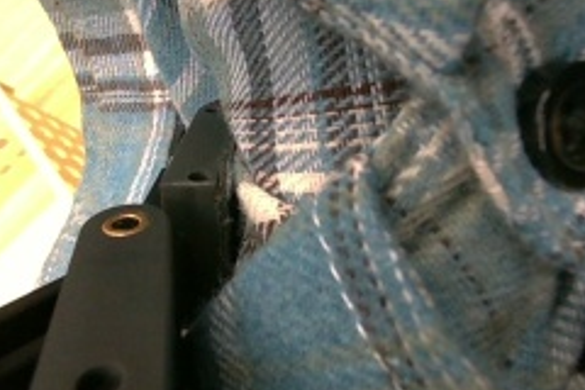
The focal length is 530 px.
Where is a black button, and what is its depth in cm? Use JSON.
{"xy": [574, 118], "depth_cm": 5.8}
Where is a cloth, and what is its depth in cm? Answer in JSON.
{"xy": [357, 320], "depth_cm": 5.7}
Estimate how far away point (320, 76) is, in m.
0.069
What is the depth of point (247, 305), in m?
0.065
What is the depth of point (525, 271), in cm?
6.2
